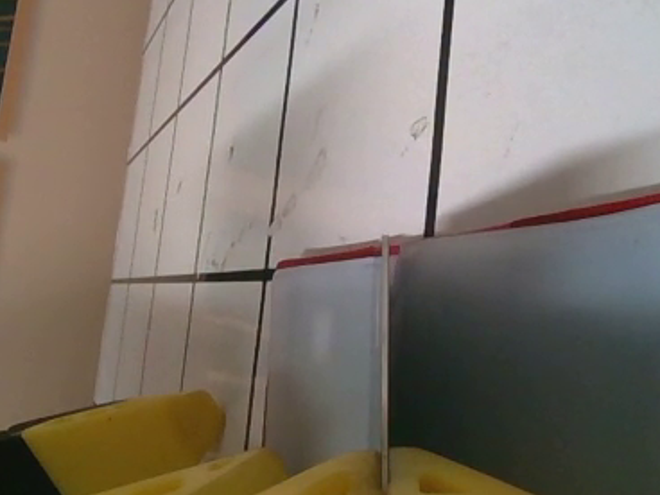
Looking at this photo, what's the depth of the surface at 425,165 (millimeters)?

It's roughly 145 mm from the lens.

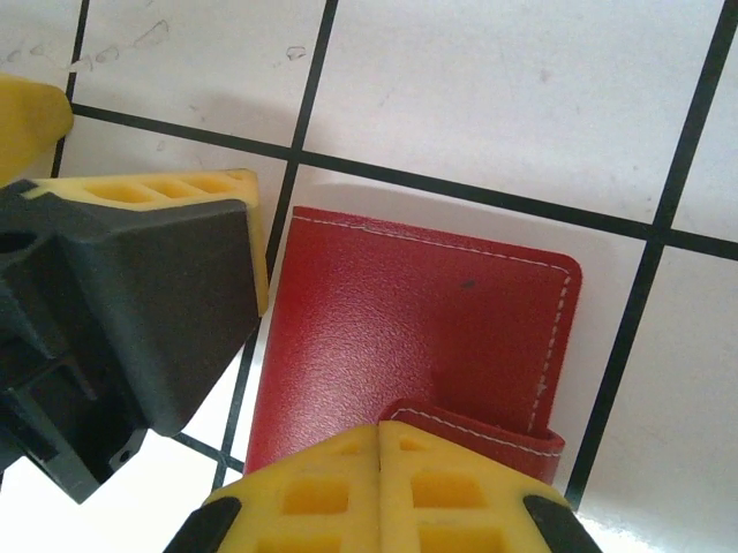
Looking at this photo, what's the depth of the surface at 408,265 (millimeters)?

It's roughly 102 mm from the lens.

